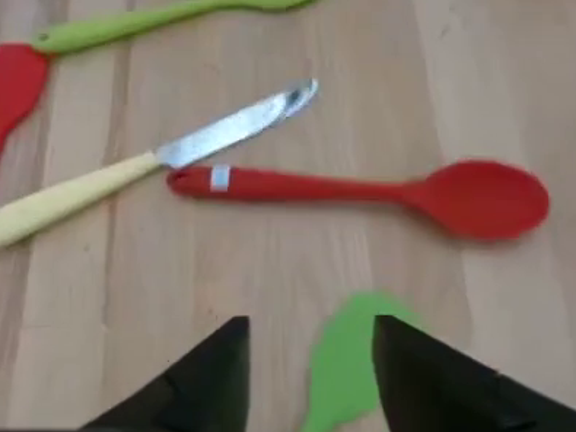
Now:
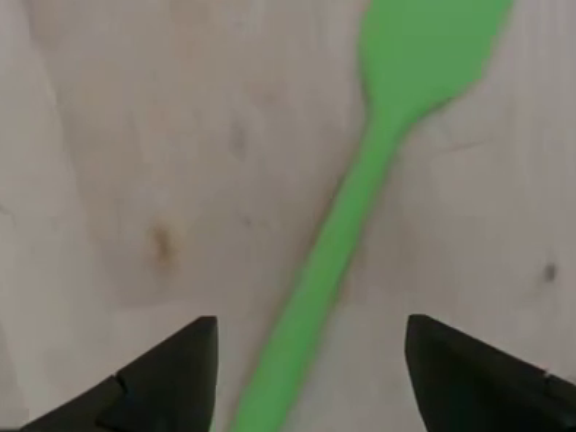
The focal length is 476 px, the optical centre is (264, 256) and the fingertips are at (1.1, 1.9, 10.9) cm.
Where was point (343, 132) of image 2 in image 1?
[292, 410]
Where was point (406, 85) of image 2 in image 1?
[332, 397]
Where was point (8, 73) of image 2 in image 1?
[76, 337]
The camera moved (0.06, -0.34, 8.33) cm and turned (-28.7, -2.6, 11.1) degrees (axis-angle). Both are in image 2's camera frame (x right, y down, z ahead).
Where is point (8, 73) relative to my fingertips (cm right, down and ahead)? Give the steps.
In image 1: (76, 337)
Lens distortion: small
Without the rotation = (76, 337) rotated by (28.7, 2.6, -11.1) degrees = (92, 128)
Shift in x = 92 - 8 = 84 px
Pixels from centre = 92 - 264 = -172 px
Depth = (focal length × move right - pixels from centre × move ahead) / shift = (476 × 0.06 - (-172) × 8.33) / 84 = (28.56 - (-1432.76)) / 84 = 1461.32 / 84 = 17.4 cm
Right of the camera ≈ -9.5 cm
Down from the camera ≈ -6.8 cm
Offset = (right, down, depth) - fingertips = (-9.5, -6.8, 17.4) - (1.1, 1.9, 10.9) = (-10.6, -8.7, 6.5) cm
Would closing now pinch that exact spot? no
